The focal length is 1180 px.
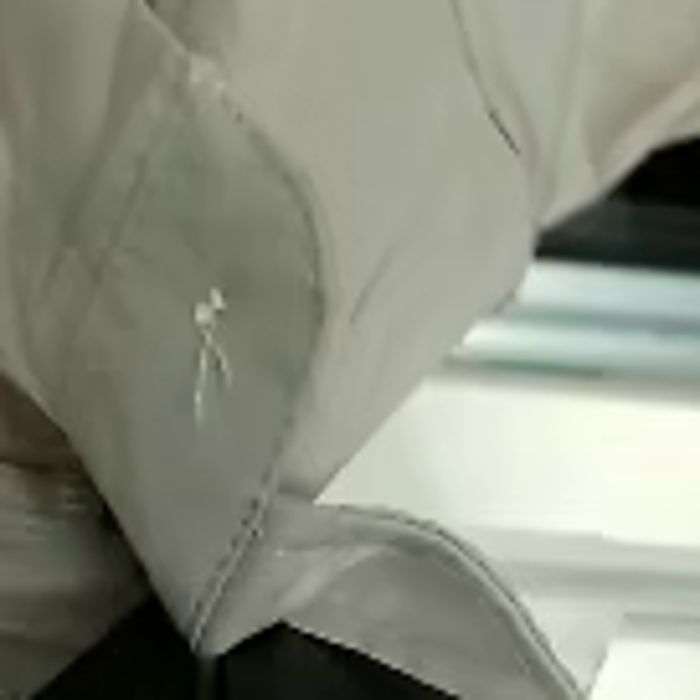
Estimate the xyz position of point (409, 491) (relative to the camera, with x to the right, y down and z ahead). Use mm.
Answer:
(21, 50, 424)

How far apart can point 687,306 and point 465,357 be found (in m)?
0.072

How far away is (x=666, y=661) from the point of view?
1.665 ft

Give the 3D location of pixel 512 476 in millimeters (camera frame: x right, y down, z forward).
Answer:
(58, 45, 431)

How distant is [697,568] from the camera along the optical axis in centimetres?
46.6

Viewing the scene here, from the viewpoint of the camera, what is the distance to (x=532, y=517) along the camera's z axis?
0.442 metres

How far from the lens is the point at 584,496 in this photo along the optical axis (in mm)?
441

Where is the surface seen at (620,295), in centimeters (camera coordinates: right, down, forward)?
(8.6, -1.7, 39.8)

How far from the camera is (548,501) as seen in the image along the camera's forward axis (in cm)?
43.9

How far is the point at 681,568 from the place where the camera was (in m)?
0.465

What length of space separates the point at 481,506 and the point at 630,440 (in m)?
0.056

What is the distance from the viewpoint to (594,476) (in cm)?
43.7

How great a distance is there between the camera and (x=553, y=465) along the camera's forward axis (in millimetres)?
432

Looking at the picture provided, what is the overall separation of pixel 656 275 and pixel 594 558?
0.389 feet

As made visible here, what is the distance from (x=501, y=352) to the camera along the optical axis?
40.3cm
